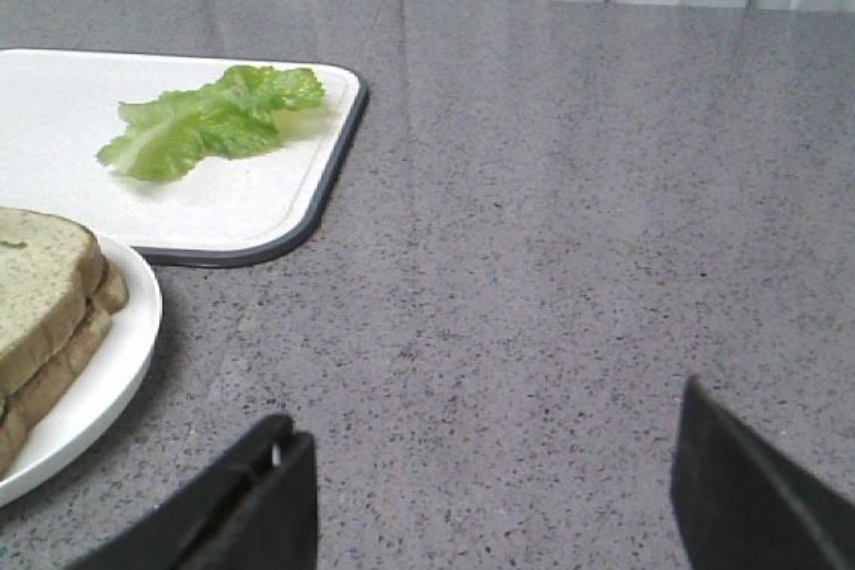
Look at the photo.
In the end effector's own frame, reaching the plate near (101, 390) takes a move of 16.7 centimeters to the left, 9.5 centimeters down and 18.3 centimeters forward.
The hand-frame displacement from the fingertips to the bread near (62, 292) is 18.2 centimeters to the left, 5.5 centimeters down and 19.6 centimeters forward.
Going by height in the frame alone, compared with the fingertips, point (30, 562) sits lower.
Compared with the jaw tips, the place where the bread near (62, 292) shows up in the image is higher.
